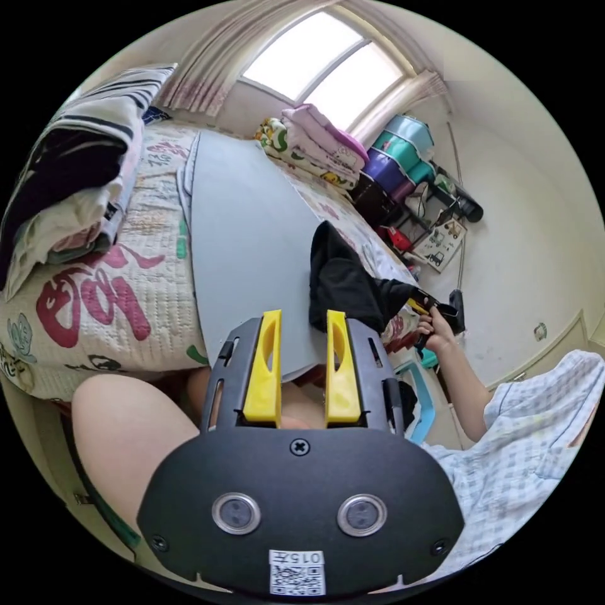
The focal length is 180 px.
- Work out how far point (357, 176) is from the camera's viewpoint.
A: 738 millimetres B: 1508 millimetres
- B
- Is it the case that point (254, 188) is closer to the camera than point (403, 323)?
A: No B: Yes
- B
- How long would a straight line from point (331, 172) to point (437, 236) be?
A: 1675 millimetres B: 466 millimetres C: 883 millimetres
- A
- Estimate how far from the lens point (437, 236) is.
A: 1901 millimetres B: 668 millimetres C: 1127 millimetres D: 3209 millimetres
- A
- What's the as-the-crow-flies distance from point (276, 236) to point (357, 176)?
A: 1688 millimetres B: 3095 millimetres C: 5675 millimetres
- A
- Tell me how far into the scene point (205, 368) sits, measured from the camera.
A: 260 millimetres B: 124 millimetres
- A
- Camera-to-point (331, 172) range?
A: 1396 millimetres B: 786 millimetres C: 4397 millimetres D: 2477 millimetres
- A
